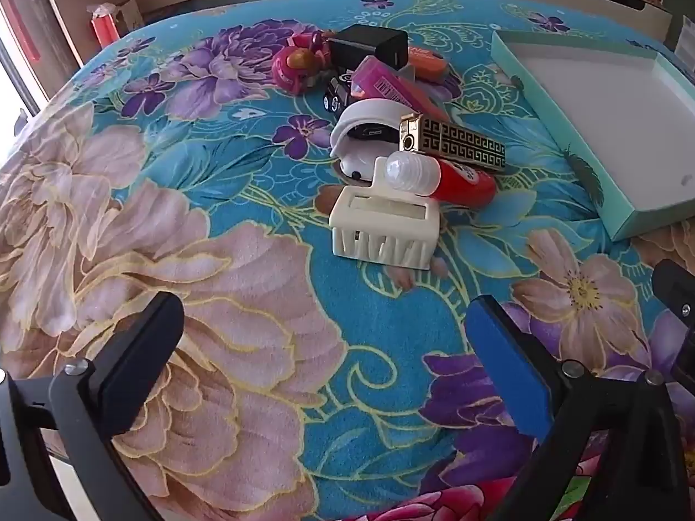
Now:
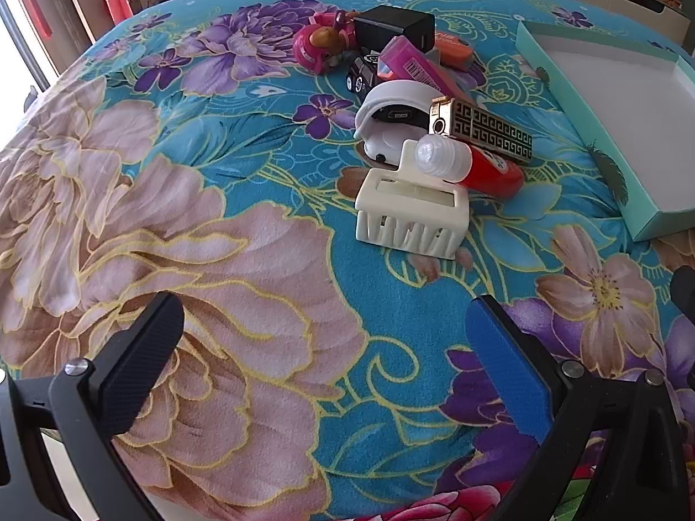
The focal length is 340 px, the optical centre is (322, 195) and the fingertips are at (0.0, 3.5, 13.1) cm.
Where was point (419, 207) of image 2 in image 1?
[391, 222]
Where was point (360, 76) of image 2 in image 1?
[336, 96]
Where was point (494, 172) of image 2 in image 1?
[464, 183]
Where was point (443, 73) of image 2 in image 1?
[415, 88]
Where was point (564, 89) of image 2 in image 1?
[538, 96]
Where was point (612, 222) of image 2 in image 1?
[590, 224]
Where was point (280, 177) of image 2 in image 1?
[260, 197]
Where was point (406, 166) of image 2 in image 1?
[378, 182]
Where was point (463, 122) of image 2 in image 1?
[431, 137]
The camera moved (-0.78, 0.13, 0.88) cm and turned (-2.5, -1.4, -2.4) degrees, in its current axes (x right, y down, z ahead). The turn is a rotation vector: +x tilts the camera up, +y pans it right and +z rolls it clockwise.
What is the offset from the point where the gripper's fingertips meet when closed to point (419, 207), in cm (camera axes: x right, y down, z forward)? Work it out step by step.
In image 1: (391, 222)
Lens distortion: too large to triangulate
Depth ≈ 14.2 cm
Right of the camera = (x − centre x) × depth / focal length = (419 − 322) × 14.2 / 340 = 4.1 cm
Down from the camera = (y − centre y) × depth / focal length = (207 − 195) × 14.2 / 340 = 0.5 cm
Offset = (right, down, depth) − fingertips = (4.1, 0.5, 14.2) − (0.0, 3.5, 13.1) = (4.1, -3.0, 1.1) cm
If I closed now, would that point be between the fingertips? no
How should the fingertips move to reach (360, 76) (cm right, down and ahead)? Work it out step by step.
In image 1: (336, 96)
Lens distortion: too large to triangulate
Depth ≈ 22.7 cm
Right of the camera ≈ 2.7 cm
Down from the camera ≈ -8.4 cm
Offset = (right, down, depth) − fingertips = (2.7, -8.4, 22.7) − (0.0, 3.5, 13.1) = (2.7, -11.9, 9.6) cm
If I closed now, would that point be between the fingertips? no
